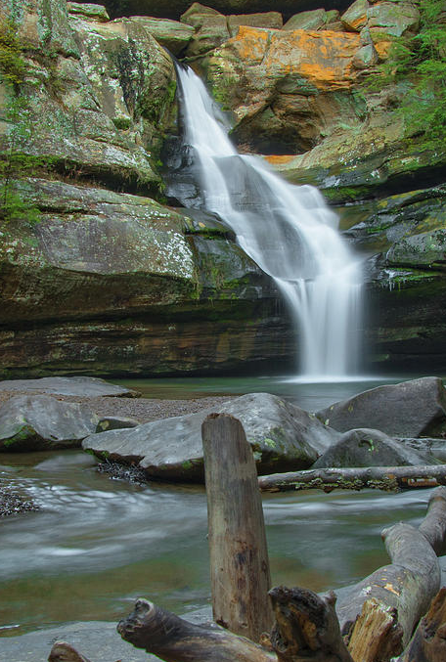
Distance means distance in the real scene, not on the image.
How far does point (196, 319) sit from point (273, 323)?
1875mm

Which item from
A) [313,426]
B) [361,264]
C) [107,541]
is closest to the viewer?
[107,541]

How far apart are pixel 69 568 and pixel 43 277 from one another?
923cm

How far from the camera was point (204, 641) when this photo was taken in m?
1.14

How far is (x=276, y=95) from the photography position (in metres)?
19.7

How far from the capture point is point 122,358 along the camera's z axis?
13947 mm

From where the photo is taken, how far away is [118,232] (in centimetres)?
1241

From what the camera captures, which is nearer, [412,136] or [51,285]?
[51,285]

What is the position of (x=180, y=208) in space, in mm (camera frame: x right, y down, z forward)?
(-1095, -3166, 15293)

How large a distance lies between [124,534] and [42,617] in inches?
53.7

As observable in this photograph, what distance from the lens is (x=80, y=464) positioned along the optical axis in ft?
18.7

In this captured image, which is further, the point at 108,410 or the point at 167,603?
the point at 108,410

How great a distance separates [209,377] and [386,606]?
13.6m

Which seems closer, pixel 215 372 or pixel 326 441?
pixel 326 441

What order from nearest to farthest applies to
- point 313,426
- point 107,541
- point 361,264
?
point 107,541 → point 313,426 → point 361,264

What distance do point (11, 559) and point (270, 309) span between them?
1092 cm

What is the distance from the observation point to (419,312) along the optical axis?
14.0 meters

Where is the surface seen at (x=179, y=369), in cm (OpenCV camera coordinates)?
(-106, 93, 1464)

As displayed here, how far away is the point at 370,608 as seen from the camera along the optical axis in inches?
54.1

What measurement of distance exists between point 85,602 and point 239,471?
1479mm

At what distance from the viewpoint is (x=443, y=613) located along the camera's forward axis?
115cm

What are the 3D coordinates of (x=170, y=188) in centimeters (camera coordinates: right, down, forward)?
(-149, -410, 1696)

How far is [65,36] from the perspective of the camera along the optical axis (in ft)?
46.9
